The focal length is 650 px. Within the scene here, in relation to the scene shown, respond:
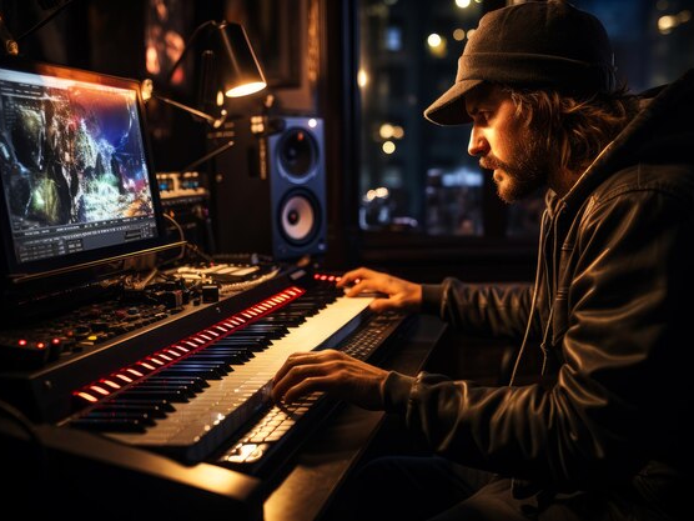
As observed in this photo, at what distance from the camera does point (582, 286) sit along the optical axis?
100cm

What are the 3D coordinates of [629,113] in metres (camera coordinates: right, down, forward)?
(0.55, -0.29, 1.25)

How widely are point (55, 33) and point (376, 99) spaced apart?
1760cm

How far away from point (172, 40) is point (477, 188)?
186cm

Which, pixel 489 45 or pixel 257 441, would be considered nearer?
pixel 257 441

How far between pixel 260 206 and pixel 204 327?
1.14 m

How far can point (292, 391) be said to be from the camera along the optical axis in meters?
1.11

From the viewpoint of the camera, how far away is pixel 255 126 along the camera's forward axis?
246 centimetres

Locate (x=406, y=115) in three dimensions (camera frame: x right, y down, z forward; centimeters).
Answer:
(209, -510, 2285)

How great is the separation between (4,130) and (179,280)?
1.78 feet

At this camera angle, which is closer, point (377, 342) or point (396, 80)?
point (377, 342)

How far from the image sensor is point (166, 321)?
4.15 ft

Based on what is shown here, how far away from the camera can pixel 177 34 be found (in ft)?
9.50

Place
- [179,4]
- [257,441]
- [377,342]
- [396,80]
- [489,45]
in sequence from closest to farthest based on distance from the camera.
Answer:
[257,441], [489,45], [377,342], [179,4], [396,80]

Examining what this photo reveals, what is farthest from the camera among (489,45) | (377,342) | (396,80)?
(396,80)

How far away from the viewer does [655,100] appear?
1.02 metres

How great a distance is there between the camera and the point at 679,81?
1037 millimetres

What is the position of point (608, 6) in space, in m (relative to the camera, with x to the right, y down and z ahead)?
(1.72, -1.66, 4.24)

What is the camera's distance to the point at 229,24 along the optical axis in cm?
211

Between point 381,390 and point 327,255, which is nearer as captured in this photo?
point 381,390

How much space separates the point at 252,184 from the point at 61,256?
1.28 metres

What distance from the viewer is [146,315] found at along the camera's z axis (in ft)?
4.23

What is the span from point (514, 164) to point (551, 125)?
11 cm
